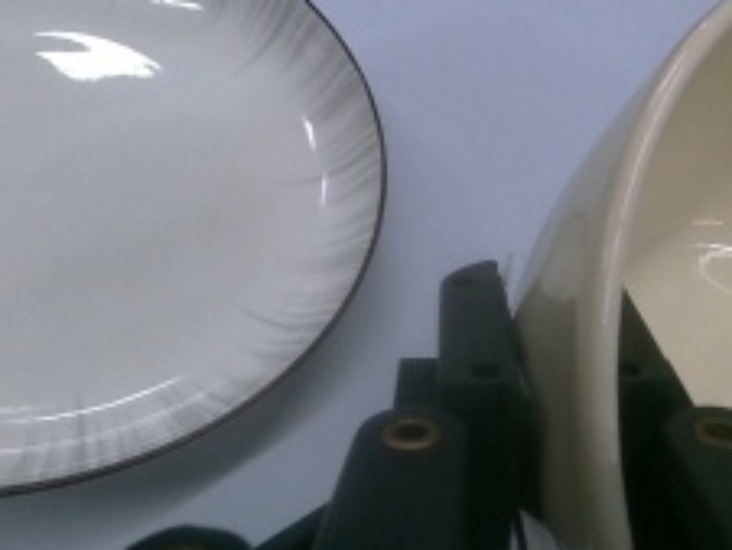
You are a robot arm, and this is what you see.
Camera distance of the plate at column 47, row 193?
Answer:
~20.4 cm.
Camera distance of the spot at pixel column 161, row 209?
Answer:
~20.7 cm.
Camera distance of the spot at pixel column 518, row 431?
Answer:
~7.5 cm.
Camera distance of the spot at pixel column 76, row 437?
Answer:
~17.2 cm.
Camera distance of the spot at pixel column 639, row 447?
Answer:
~7.0 cm.
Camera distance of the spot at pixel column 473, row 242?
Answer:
~22.9 cm.
